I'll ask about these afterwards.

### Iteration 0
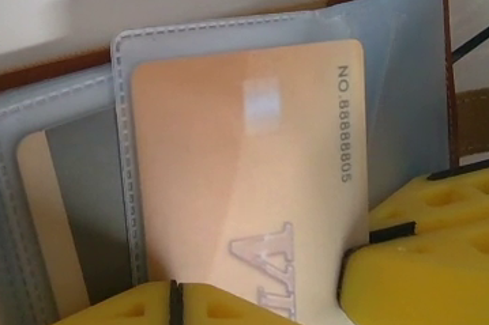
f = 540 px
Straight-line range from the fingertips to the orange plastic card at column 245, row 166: 0.029 meters.
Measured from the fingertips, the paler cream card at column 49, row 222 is 0.027 meters away.

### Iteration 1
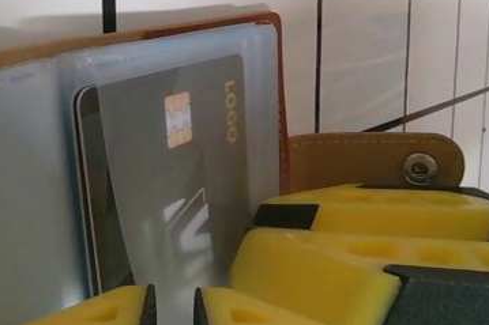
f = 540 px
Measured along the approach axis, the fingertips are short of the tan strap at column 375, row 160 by 0.073 meters.

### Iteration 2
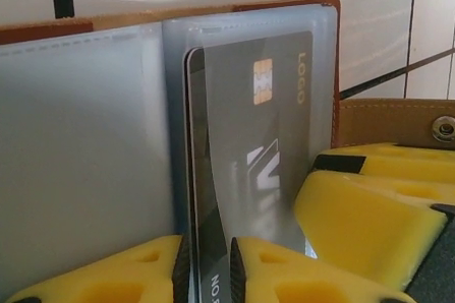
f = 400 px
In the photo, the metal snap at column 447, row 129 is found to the right of the gripper.

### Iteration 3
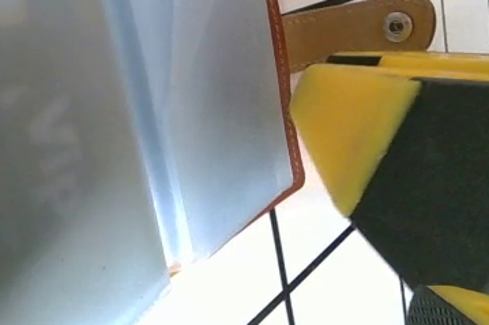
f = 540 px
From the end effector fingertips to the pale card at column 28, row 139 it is 0.044 meters.
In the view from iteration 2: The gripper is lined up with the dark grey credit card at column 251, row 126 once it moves 0.011 meters right and 0.022 meters up.
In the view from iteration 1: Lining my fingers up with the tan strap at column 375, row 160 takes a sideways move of 0.062 meters right.
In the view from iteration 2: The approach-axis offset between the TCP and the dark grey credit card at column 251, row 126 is 0.021 meters.
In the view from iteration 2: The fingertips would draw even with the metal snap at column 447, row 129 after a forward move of 0.059 meters.
